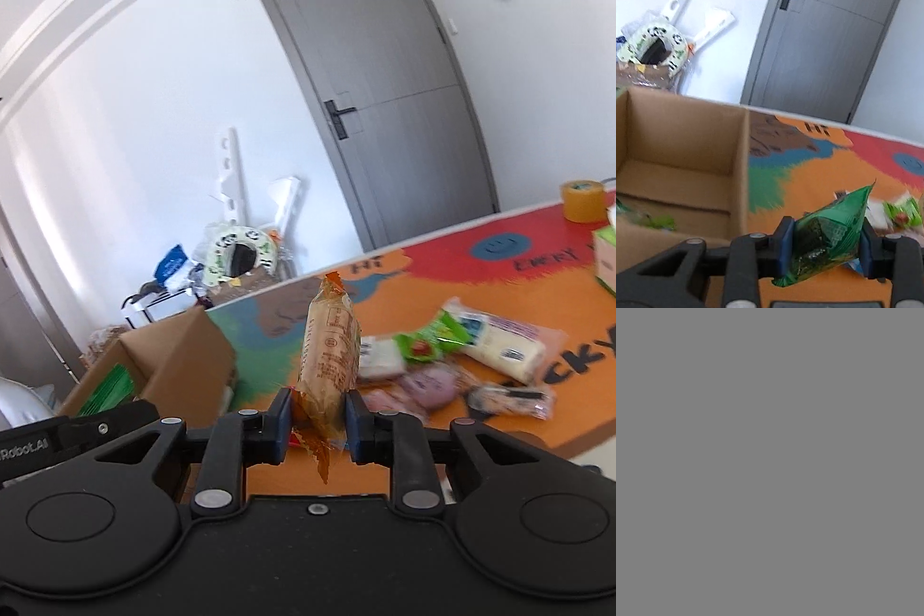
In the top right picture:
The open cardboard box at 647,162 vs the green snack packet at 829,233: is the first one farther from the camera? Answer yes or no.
Yes.

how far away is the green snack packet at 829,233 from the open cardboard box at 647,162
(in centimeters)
29.2 centimeters.

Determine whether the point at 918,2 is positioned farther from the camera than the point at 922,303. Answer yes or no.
Yes.

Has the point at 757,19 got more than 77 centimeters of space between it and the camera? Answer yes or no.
Yes.

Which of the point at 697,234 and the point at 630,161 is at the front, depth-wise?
The point at 697,234.

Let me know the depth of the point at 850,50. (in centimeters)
190.7 centimeters.

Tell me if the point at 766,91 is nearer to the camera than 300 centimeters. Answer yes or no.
Yes.

